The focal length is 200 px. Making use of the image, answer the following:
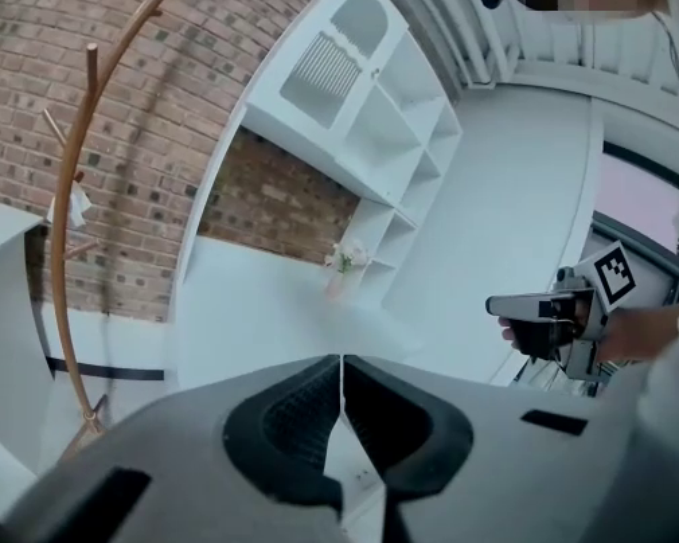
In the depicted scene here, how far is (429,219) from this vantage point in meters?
1.379

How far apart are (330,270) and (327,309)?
0.974 feet

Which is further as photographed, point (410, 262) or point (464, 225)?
point (410, 262)

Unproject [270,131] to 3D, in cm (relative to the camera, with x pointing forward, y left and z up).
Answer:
(53.1, 21.5, 43.6)

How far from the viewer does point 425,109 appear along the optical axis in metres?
0.790

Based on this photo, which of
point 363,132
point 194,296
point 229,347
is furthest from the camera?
point 363,132

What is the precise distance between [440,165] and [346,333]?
1.033m

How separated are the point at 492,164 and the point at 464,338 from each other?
3.890 feet

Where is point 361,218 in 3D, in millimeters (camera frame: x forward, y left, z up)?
(1000, -109, 269)

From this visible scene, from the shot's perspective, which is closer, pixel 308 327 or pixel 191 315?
pixel 191 315

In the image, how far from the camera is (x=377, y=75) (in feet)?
1.603

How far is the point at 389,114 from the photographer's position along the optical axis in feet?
2.181

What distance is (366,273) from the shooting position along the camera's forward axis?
1254 millimetres

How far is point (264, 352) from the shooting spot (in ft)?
1.437

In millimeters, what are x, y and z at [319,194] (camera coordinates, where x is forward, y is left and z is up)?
(954, 100, 381)

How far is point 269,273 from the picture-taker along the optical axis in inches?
34.35

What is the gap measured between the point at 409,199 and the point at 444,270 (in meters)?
0.547

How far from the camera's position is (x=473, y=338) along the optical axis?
109.9cm

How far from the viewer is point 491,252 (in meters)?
1.089

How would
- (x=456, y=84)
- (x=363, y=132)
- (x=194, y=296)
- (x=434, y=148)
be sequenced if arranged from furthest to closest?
(x=456, y=84), (x=434, y=148), (x=363, y=132), (x=194, y=296)

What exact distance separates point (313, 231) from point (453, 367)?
3.937 feet

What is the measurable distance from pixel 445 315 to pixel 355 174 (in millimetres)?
1066

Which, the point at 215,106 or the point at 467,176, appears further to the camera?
the point at 467,176
